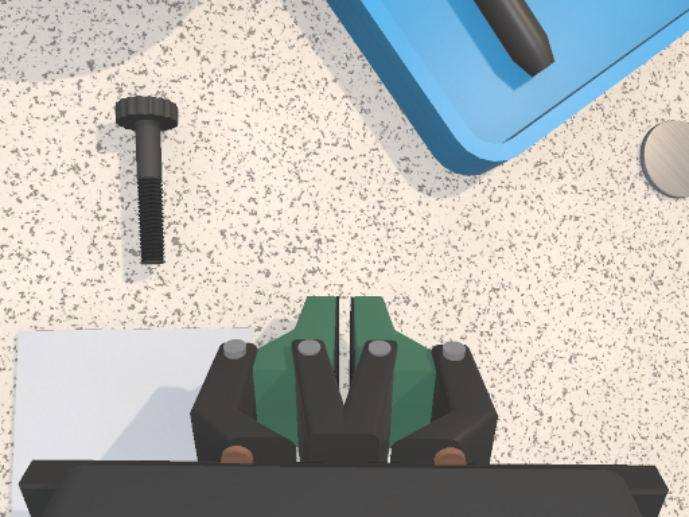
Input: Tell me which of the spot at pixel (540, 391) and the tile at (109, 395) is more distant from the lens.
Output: The spot at pixel (540, 391).
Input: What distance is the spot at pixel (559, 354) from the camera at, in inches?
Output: 7 inches.
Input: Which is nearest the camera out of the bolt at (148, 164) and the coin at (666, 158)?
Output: The bolt.
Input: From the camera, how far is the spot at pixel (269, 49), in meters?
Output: 0.16 meters.
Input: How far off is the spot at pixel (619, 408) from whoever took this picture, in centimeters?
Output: 17 centimeters.
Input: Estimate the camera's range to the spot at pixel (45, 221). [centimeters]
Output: 14 centimeters.
